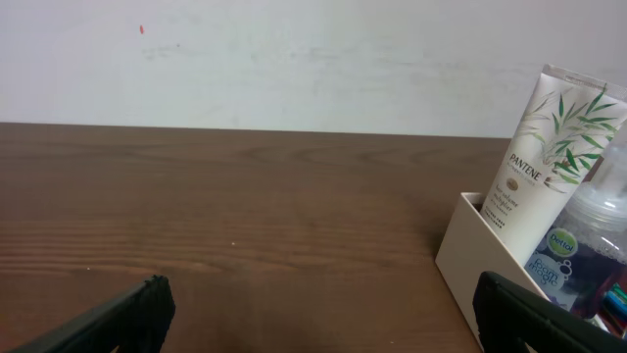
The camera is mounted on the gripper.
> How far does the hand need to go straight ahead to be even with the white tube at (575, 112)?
Approximately 13.9 cm
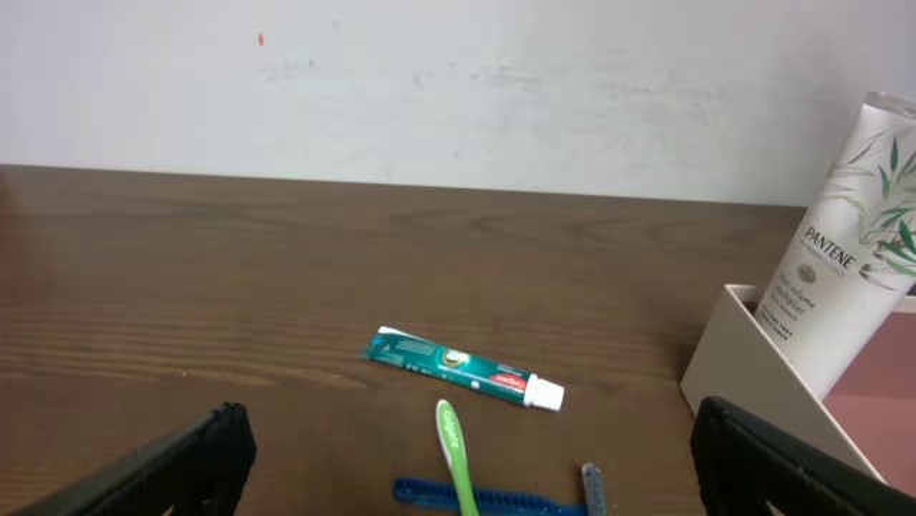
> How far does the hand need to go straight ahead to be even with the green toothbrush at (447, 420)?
Approximately 13.7 cm
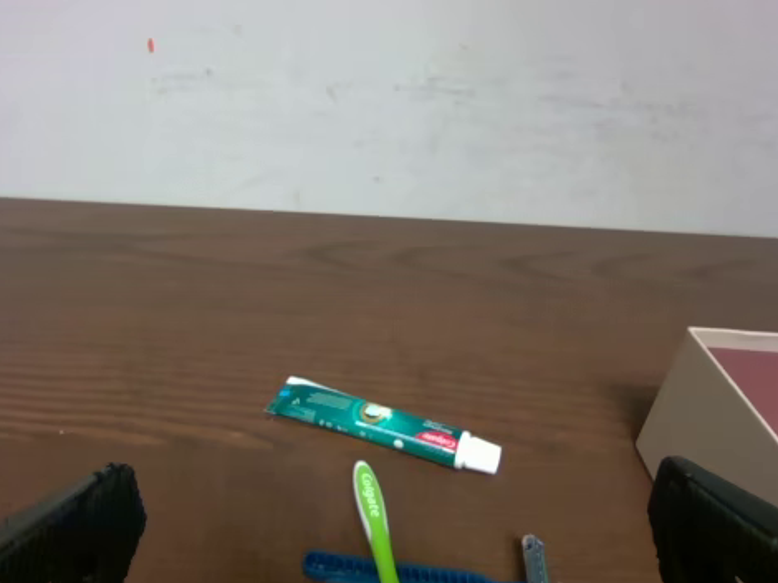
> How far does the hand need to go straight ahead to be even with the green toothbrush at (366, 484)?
Approximately 13.7 cm
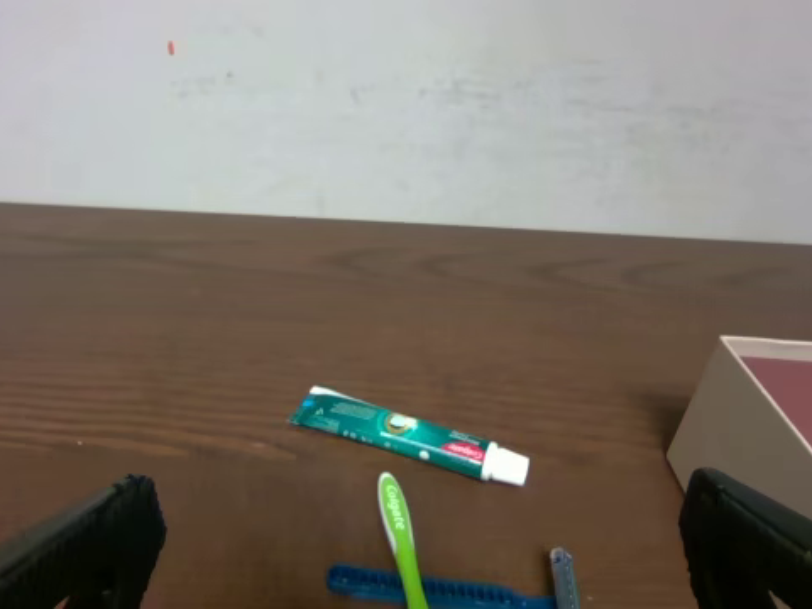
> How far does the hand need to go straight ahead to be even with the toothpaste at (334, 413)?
Approximately 20.1 cm
